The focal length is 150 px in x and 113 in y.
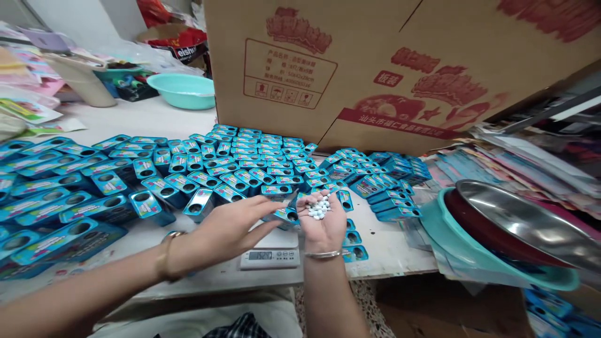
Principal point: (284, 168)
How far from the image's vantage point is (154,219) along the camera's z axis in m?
0.331

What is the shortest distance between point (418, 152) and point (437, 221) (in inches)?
19.28

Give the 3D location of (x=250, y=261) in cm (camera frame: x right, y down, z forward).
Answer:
(-7.4, 26.8, 31.7)

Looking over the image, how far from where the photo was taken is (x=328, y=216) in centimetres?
25.8

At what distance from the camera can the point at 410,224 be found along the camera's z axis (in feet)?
1.744

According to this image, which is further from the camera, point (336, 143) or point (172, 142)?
point (336, 143)

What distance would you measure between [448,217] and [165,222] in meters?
0.709

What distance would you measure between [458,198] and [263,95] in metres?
0.723

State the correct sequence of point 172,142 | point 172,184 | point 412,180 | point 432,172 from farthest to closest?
point 432,172 → point 412,180 → point 172,142 → point 172,184

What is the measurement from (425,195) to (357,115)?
20.15 inches

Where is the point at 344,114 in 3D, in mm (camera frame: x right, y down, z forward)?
(210, -252, 510)

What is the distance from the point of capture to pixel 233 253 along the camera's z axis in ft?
0.535

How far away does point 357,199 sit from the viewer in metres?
0.549

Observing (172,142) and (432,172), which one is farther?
(432,172)

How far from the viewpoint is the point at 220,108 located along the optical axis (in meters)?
0.497

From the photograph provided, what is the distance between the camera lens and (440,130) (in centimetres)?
60.2

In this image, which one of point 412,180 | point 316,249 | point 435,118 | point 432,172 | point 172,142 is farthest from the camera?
point 432,172

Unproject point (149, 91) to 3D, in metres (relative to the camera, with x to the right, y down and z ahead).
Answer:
(-0.627, -0.479, 0.682)

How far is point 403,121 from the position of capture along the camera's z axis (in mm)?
546

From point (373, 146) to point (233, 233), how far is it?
0.723 meters

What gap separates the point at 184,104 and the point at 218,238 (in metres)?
0.847

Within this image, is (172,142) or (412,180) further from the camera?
(412,180)

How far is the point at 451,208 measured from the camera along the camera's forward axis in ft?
1.342
